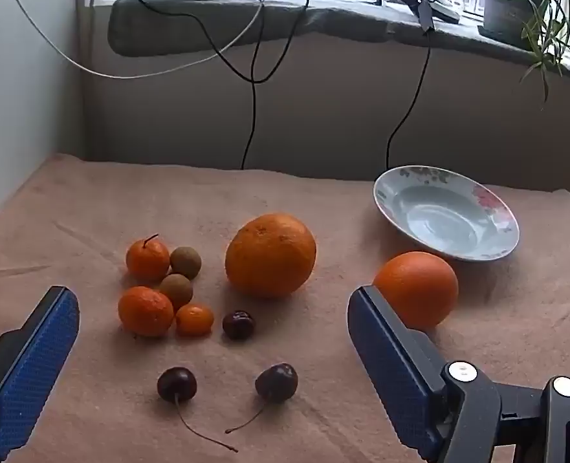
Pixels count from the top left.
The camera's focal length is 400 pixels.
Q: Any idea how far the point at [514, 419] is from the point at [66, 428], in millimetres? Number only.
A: 238
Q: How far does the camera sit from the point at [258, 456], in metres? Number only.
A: 0.214
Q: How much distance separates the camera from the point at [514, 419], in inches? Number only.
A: 2.7
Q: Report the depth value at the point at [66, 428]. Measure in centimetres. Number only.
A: 19.9
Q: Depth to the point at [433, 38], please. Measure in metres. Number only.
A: 0.536
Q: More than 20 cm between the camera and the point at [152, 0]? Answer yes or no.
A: Yes
